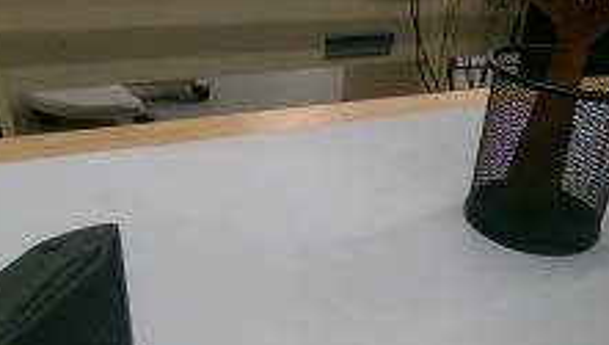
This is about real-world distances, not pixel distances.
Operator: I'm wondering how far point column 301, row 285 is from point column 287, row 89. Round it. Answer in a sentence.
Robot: I get 210 cm.
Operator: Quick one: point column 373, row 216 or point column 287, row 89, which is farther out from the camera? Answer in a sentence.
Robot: It would be point column 287, row 89.
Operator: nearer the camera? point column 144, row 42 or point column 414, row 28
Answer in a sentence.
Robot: The closer one is point column 144, row 42.
